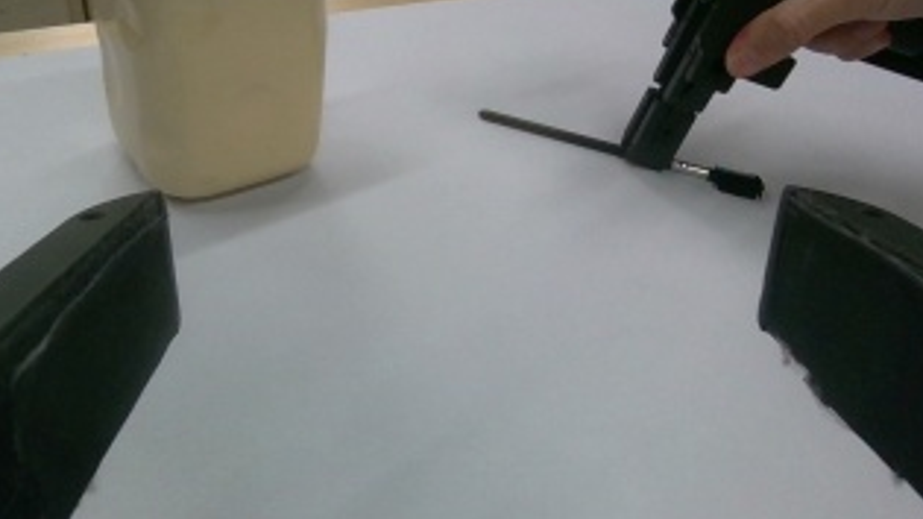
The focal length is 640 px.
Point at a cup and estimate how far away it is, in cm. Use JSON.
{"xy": [209, 7], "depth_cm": 23.4}
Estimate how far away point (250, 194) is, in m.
0.29
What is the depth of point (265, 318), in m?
0.23
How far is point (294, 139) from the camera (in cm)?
29.3
